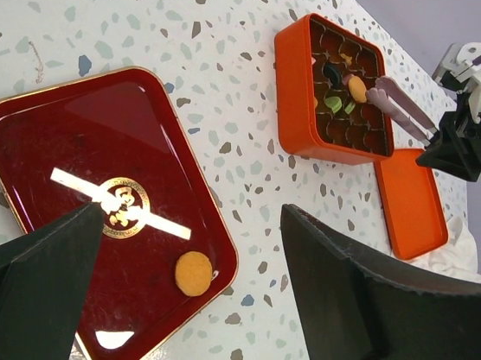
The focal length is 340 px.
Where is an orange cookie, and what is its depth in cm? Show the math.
Location: (193, 267)
Endpoints: (193, 251), (193, 295)
Size in pixels = 295 - 251 = 44 px
Physical size: about 4.2 cm
Depth = focal length * physical size / size in pixels = 340 * 4.2 / 44 = 32.5 cm
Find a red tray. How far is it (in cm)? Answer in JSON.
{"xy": [106, 127], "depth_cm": 31.8}
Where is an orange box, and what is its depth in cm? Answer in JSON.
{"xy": [356, 137], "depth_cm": 48.7}
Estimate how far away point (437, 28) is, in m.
0.687
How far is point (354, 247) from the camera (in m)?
0.093
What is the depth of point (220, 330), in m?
0.348
